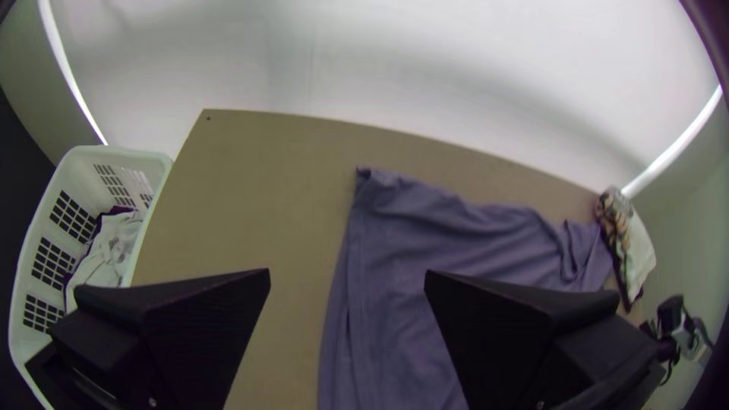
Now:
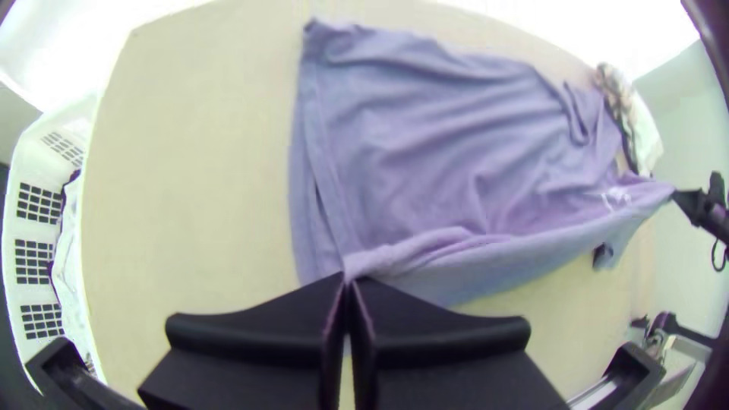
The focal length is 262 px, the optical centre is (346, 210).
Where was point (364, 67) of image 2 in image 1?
[400, 221]
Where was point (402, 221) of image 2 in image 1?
[405, 348]
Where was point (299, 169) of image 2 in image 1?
[339, 297]
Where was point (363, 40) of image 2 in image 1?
[403, 194]
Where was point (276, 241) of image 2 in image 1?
[312, 345]
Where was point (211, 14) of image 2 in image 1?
[280, 130]
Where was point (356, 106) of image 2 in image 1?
[389, 255]
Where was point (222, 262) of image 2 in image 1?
[265, 351]
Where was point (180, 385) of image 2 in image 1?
on the gripper
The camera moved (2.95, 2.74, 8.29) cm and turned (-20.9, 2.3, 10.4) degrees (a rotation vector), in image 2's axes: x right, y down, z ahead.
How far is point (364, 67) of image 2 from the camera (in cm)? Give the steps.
Same point in image 1: (400, 221)
Lens distortion: too large to triangulate
Depth ≈ 24.3 cm
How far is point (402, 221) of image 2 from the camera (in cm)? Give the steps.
Same point in image 1: (405, 348)
Lens distortion: too large to triangulate
Depth ≈ 21.8 cm
